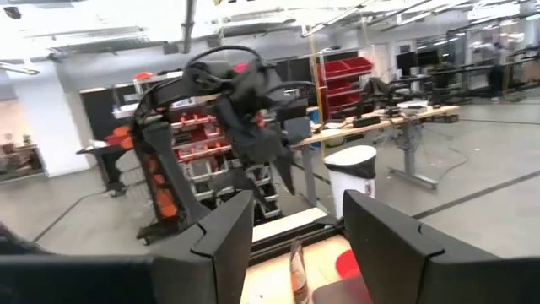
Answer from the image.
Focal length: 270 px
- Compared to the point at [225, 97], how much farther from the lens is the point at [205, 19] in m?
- Along the optical axis, the point at [205, 19] is offset behind the point at [225, 97] by 4.24 m.
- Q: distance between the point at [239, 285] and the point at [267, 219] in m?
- The 3D distance between the point at [239, 285] and the point at [267, 219] comes to 2.39 m.
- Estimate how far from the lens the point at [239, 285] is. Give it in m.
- In this image, the depth of the point at [239, 285] is roughly 0.08 m.
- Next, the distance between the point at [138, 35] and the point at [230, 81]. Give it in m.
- The actual distance between the point at [138, 35] and the point at [230, 81] is close to 5.02 m.
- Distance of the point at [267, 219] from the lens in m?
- The distance between the lens and the point at [267, 219] is 2.40 m.
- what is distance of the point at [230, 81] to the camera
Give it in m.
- The camera sees the point at [230, 81] at a depth of 0.44 m.
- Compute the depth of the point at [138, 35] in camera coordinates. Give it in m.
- The point at [138, 35] appears at a camera distance of 4.55 m.
